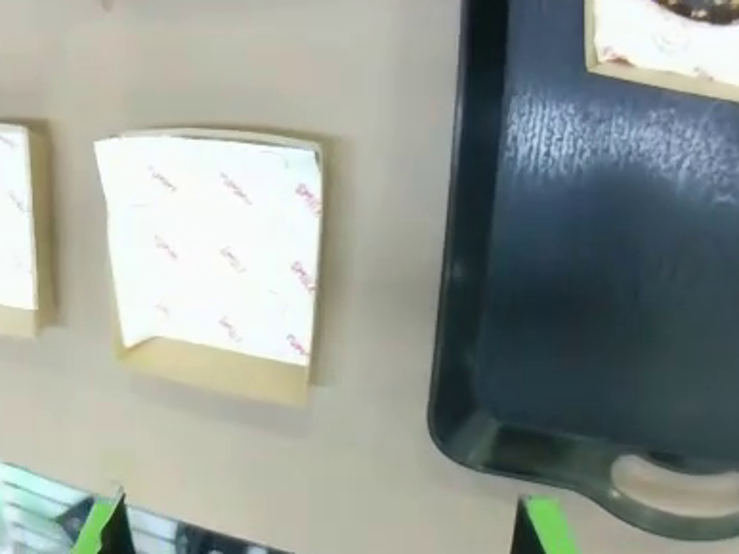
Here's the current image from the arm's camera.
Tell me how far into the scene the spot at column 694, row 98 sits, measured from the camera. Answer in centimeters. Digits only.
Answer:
30.2
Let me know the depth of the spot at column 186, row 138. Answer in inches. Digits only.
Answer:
14.7
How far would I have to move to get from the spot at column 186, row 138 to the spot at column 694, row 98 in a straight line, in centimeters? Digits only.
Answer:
26.7
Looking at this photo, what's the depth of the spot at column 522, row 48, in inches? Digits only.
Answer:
12.7
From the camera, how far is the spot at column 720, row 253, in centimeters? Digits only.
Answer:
31.5
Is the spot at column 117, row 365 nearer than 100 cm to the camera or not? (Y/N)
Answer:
Y
